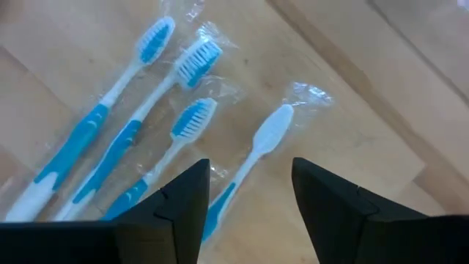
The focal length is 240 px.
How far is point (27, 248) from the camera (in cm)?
3.4
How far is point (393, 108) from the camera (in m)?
0.152
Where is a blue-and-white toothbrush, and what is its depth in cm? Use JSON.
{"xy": [196, 61], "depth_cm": 14.1}
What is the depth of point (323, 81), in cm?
14.9
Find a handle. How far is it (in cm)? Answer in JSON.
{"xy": [33, 200], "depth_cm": 14.7}
